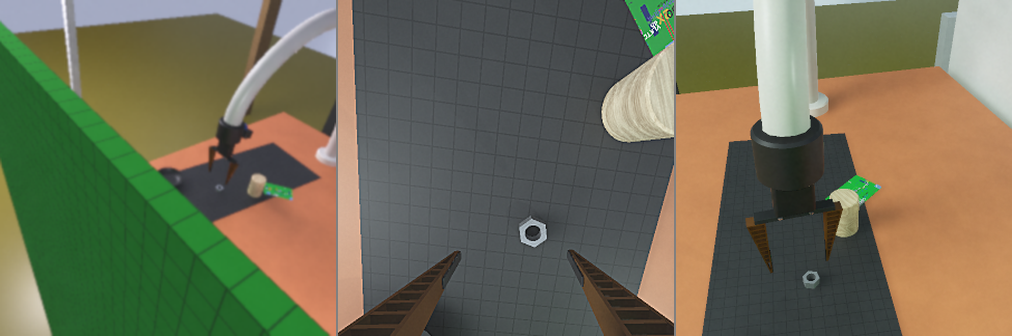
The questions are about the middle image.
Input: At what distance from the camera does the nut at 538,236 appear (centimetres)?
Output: 16.7 cm
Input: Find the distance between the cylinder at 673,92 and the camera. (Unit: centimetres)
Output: 10.7 cm
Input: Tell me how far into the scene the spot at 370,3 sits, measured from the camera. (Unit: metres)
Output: 0.172 m
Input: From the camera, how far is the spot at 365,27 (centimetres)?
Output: 17.3 cm
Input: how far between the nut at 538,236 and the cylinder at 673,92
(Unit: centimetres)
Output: 11.7 cm
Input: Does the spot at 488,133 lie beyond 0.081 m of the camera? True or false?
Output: true
